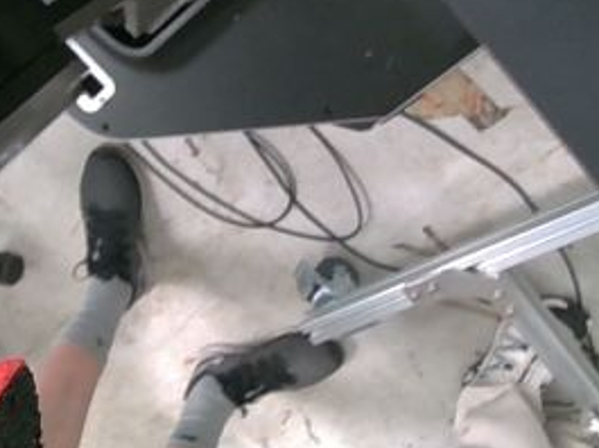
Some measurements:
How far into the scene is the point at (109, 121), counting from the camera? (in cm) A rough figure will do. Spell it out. Ninety-nine centimetres.
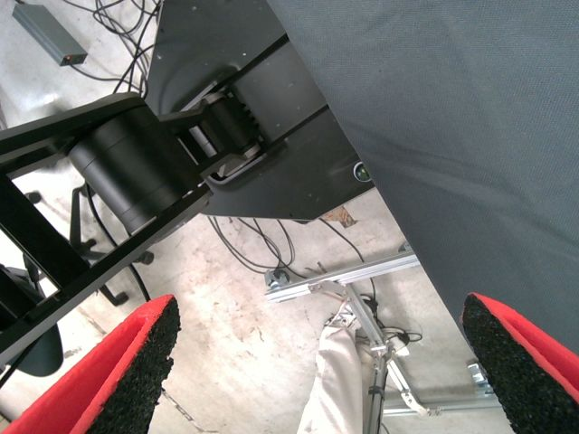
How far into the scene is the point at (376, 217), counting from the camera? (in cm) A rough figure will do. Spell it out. One hundred twenty-three centimetres.
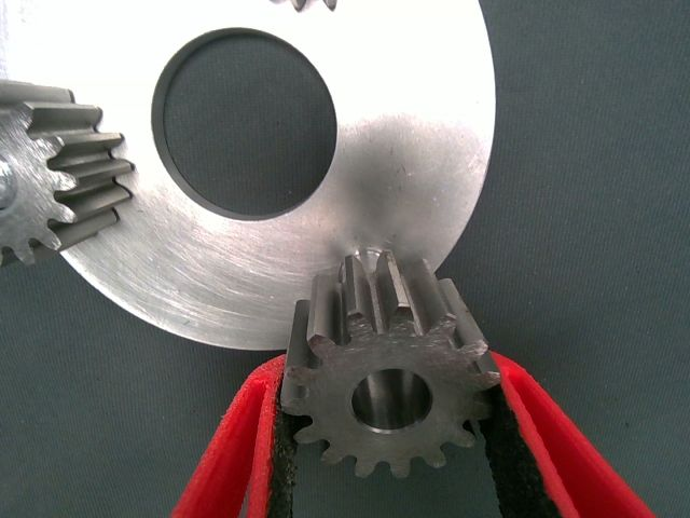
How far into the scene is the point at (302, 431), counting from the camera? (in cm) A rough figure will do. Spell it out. Eight centimetres.
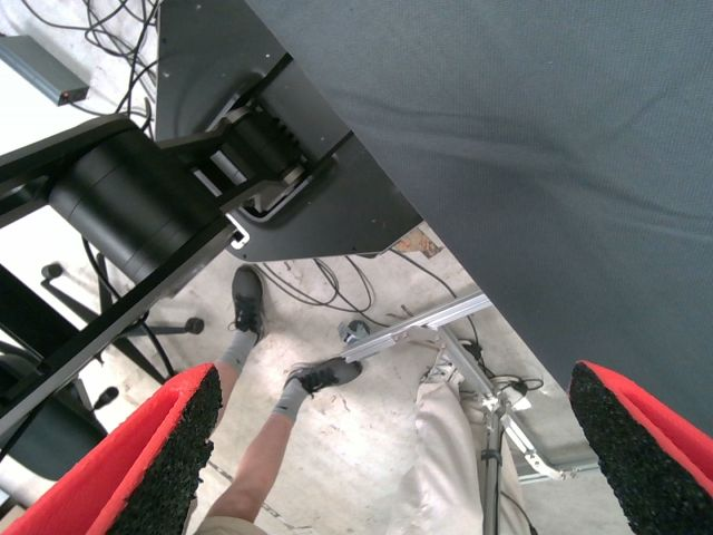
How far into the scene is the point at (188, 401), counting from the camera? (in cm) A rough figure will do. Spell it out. Eight centimetres.
